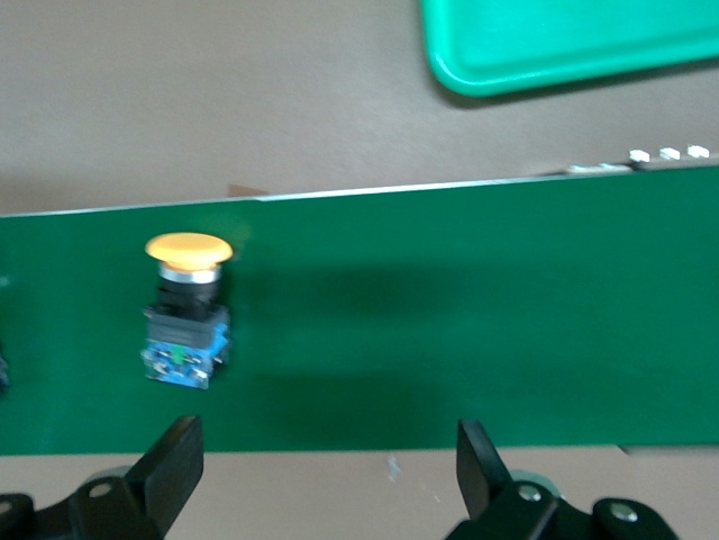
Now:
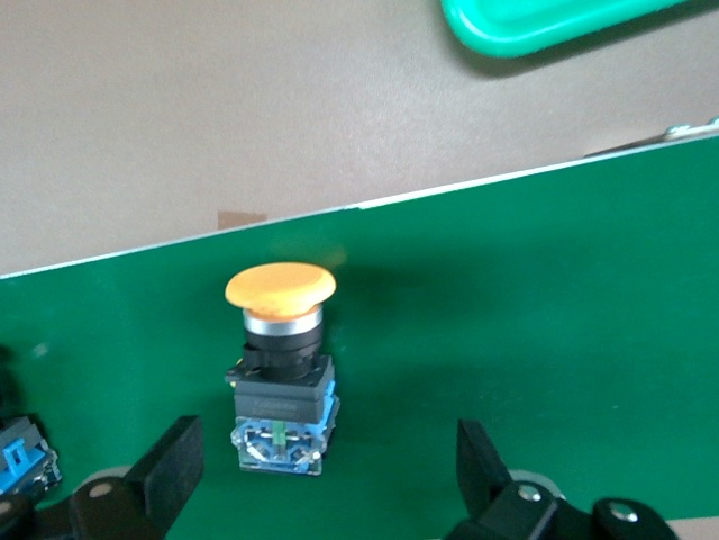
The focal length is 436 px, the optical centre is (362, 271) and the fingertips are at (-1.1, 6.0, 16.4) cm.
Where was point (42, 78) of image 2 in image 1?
[95, 55]
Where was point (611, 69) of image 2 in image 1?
[550, 115]
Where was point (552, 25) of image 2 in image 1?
[511, 76]
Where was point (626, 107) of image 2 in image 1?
[556, 145]
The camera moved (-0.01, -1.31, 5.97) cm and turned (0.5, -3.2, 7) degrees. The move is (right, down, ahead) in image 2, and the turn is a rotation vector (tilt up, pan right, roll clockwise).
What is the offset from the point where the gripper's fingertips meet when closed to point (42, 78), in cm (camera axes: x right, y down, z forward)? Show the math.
In image 1: (95, 55)
Lens distortion: small
Corrected for the turn = (95, 55) rotated by (-0.5, 3.2, -7) degrees = (105, 98)
Disparity in x = 105 − 42 = 63 px
Pixels from centre = 105 − 362 = -257 px
Depth = (focal length × move right − pixels from centre × move ahead) ÷ disparity = (436 × (-0.01) − (-257) × 5.97) ÷ 63 = (-4.36 − (-1534.29)) ÷ 63 = 1529.93 ÷ 63 = 24.3 cm
Right of the camera ≈ -18.1 cm
Down from the camera ≈ -10.9 cm
From the fingertips = (right, down, depth) − fingertips = (-18.1, -10.9, 24.3) − (-1.1, 6.0, 16.4) = (-17.0, -16.9, 7.9) cm
Between the fingers? no
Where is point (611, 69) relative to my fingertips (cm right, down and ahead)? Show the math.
In image 1: (550, 115)
Lens distortion: small
Corrected for the turn = (550, 115) rotated by (-0.5, 3.2, -7) degrees = (558, 92)
Disparity in x = 558 − 611 = -53 px
Pixels from centre = 558 − 362 = 196 px
Depth = (focal length × move right − pixels from centre × move ahead) ÷ disparity = (436 × (-0.01) − 196 × 5.97) ÷ (-53) = (-4.36 − 1170.12) ÷ (-53) = -1174.48 ÷ (-53) = 22.2 cm
Right of the camera ≈ 12.9 cm
Down from the camera ≈ -10.4 cm
From the fingertips = (right, down, depth) − fingertips = (12.9, -10.4, 22.2) − (-1.1, 6.0, 16.4) = (14.0, -16.4, 5.8) cm
Between the fingers? no
